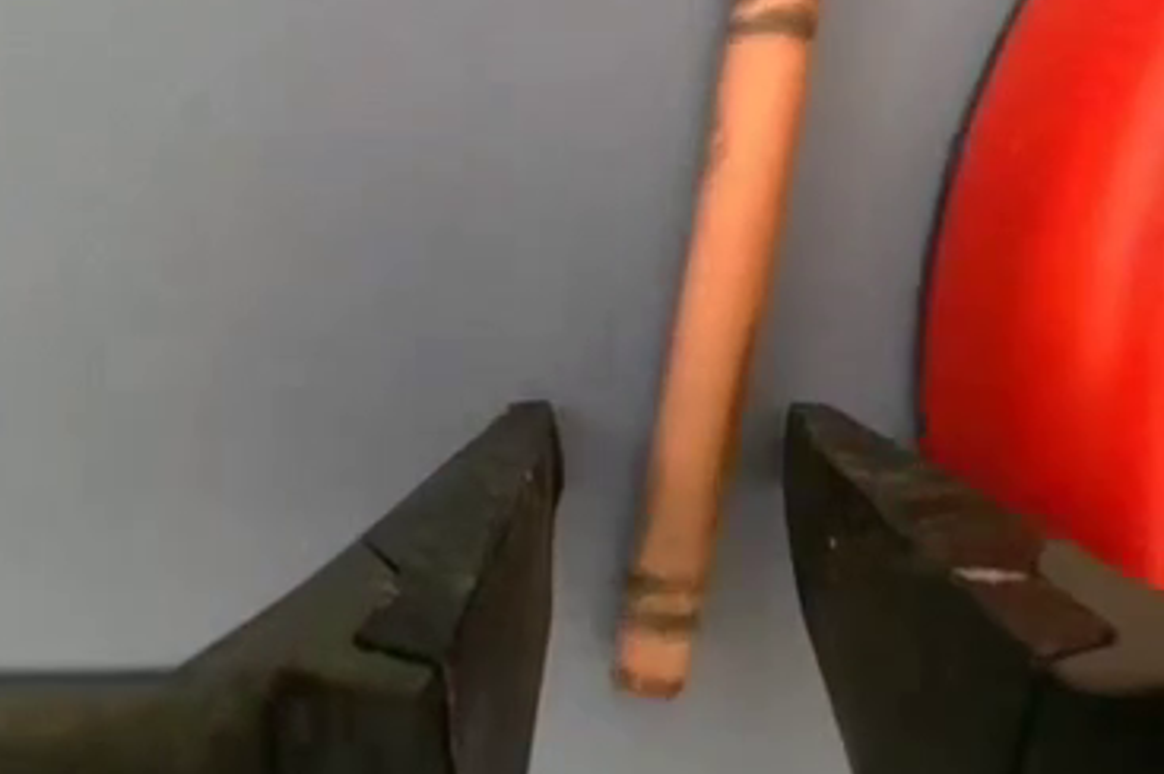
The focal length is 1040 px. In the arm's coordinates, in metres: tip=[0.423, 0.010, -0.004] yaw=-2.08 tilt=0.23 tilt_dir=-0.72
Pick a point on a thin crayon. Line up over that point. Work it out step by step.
Thin crayon: pixel (731, 239)
Going straight down, the gripper lands at: (664, 477)
Gap right in the image ≈ 0.005 m
Gap up in the image ≈ 0.026 m
Image right, in the arm's axes = (cos(yaw), sin(yaw)) = (cos(-2.08), sin(-2.08)) = (-0.487, -0.873)
Image up, in the arm's axes = (-sin(yaw), cos(yaw)) = (0.873, -0.487)
Move = gap right * image right + gap up * image up = 0.005 * (-0.487, -0.873) + 0.026 * (0.873, -0.487) = (0.020, -0.017) m
New position = tip + move = (0.423, 0.010) + (0.020, -0.017) = (0.443, -0.007) m
Length of the move = sqrt(0.020^2 + (-0.017)^2) = 0.026 m
Lined up already (within 0.02 m)? 0.026 >= 0.02, so no
